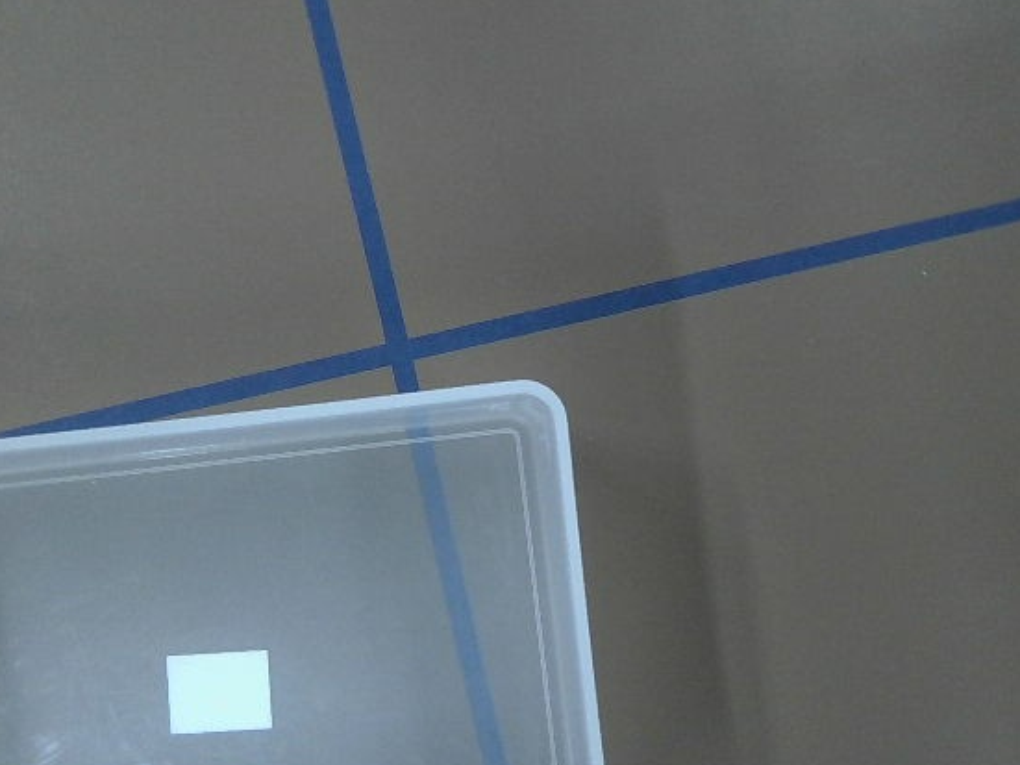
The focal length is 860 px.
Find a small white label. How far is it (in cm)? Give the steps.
Position in the image: (217, 689)
Edge pixels: (168, 695), (268, 689)
Apparent size = √((268 - 168)² + (695 - 689)²) = 100 px
Physical size ≈ 4.4 cm
Distance from the camera = focal length × physical size / apparent size = 860 × 4.4 / 100 = 37.8 cm
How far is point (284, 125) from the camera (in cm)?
38.5
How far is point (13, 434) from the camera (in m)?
0.383
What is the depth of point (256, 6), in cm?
38.6
